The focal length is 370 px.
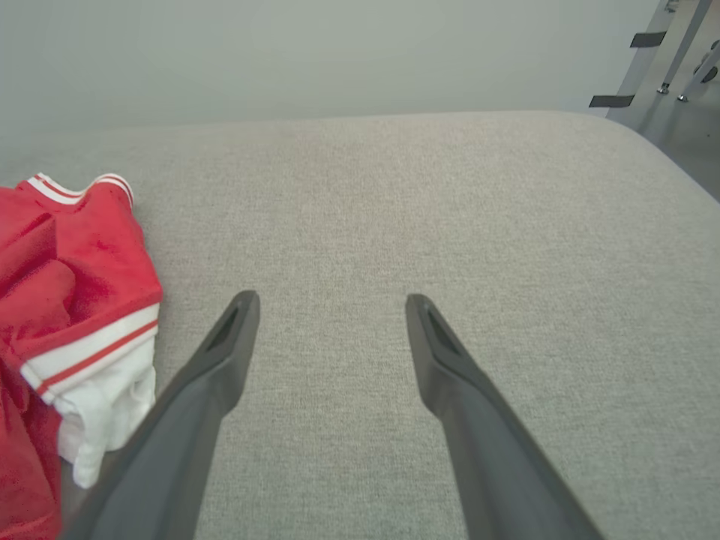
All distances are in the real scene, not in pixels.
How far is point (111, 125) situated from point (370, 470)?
0.766 meters

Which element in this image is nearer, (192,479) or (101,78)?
(192,479)

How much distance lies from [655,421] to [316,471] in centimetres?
17.6

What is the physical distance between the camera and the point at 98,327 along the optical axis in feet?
0.541

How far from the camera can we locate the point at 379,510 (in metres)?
0.169

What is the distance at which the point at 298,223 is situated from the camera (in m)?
0.283

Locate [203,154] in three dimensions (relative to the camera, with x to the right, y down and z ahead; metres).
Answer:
(-0.159, -0.119, 0.358)

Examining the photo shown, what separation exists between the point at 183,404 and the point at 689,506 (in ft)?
0.757

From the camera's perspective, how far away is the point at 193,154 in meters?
0.356

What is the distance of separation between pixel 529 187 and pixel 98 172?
0.403 metres

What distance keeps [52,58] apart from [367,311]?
2.373ft

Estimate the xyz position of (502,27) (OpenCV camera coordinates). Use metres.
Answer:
(0.204, -0.351, 0.545)

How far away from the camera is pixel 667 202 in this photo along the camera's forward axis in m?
0.326

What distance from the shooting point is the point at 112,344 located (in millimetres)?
167

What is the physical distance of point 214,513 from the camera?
0.164 metres

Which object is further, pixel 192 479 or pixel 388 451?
pixel 388 451

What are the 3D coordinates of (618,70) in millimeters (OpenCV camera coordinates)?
(397, -308, 596)

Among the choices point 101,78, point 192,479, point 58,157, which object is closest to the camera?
point 192,479

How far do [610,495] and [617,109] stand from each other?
673 millimetres

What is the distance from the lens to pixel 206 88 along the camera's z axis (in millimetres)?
596

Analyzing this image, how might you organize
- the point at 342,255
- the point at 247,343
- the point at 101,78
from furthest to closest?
the point at 101,78, the point at 342,255, the point at 247,343

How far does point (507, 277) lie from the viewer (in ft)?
0.844
